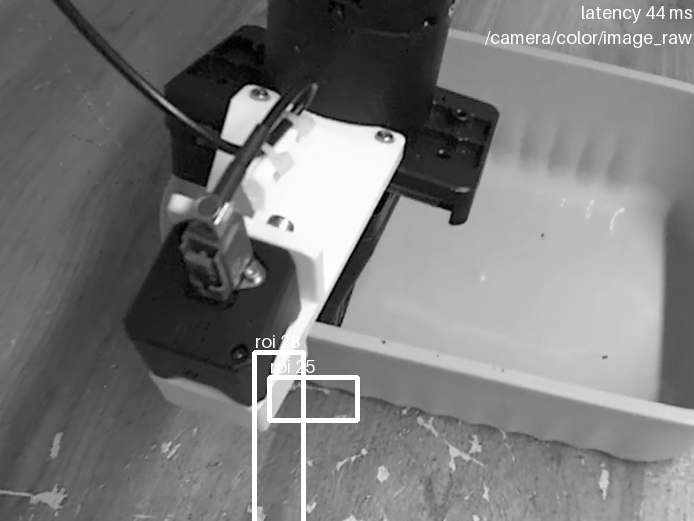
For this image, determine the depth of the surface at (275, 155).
7.7 inches
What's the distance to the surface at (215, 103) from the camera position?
8.8 inches
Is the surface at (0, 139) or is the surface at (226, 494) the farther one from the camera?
the surface at (0, 139)
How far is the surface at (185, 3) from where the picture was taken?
17.7 inches
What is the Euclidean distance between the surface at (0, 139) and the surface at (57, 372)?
5.3 inches
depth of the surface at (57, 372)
12.3 inches
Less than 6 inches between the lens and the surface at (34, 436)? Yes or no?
no
